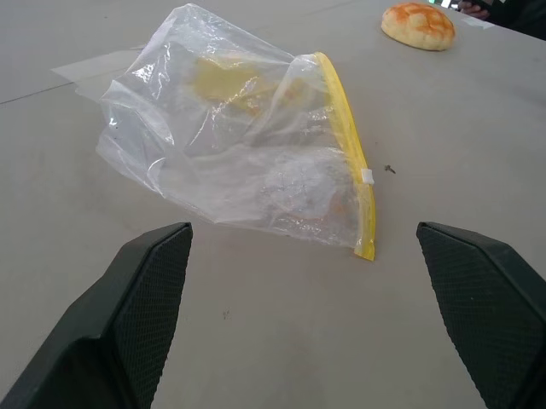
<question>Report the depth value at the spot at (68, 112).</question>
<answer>That's 21.6 centimetres.</answer>
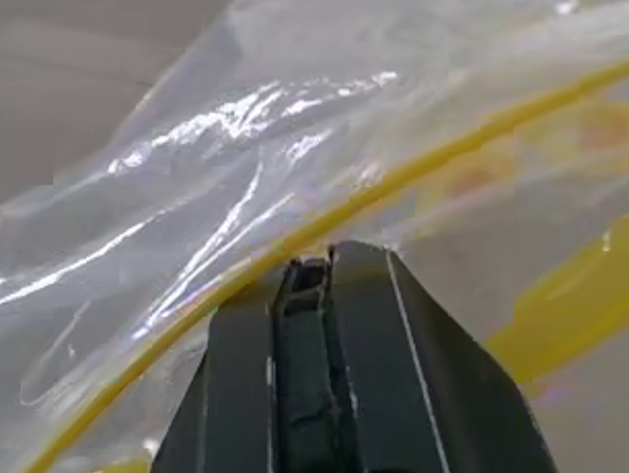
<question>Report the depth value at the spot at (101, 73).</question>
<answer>That's 33.7 centimetres.</answer>
